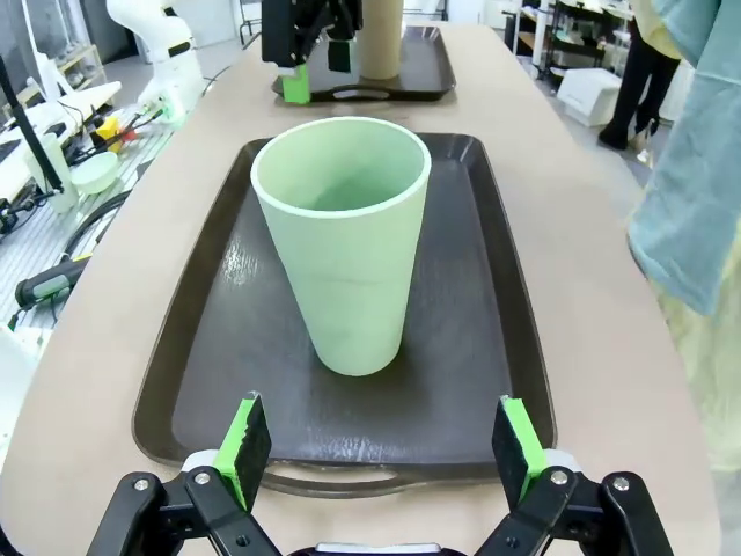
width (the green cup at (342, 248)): 7.3 centimeters
